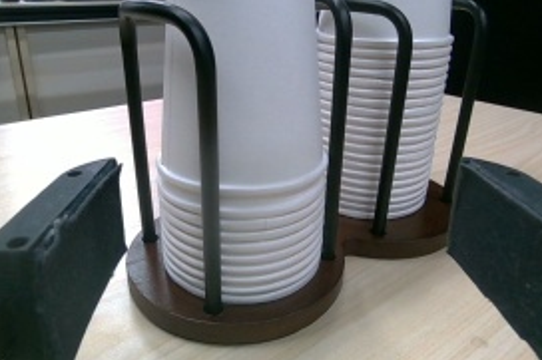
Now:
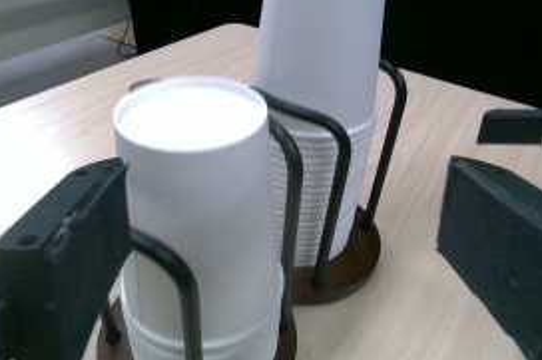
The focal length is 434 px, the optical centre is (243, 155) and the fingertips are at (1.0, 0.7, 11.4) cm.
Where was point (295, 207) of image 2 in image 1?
[344, 86]
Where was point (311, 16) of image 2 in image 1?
out of view
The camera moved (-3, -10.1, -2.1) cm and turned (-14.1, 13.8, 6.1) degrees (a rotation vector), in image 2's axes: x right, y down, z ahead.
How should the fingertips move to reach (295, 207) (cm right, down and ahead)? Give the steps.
In image 1: (344, 86)
Lens distortion: small
With the camera's turn undone = (344, 86) rotated by (14.1, -13.8, -6.1) degrees = (227, -33)
Disparity in y = -33 - 207 = -240 px
Pixels from centre = -33 - 155 = -188 px
Depth = (focal length · move down - pixels from centre · move ahead) / disparity = (434 · (-10.1) - (-188) · (-2.1)) / (-240) = (-4383.4 - 394.8) / (-240) = -4778.2 / (-240) = 19.9 cm
Right of the camera = (x - centre x) · depth / focal length = (295 - 243) · 19.9 / 434 = 2.4 cm
Down from the camera = (y - centre y) · depth / focal length = (207 - 155) · 19.9 / 434 = 2.4 cm
From the fingertips = (right, down, depth) - fingertips = (2.4, 2.4, 19.9) - (1.0, 0.7, 11.4) = (1.4, 1.7, 8.5) cm
Between the fingers? no
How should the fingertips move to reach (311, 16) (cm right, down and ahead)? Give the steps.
In image 1: out of view, so can't triangulate
Depth ≈ 19.4 cm
Right of the camera = (x - centre x) · depth / focal length = (311 - 243) · 19.4 / 434 = 3.0 cm
Down from the camera = (y - centre y) · depth / focal length = (16 - 155) · 19.4 / 434 = -6.2 cm
From the fingertips = (right, down, depth) - fingertips = (3.0, -6.2, 19.4) - (1.0, 0.7, 11.4) = (2.0, -6.9, 8.0) cm
Between the fingers? no
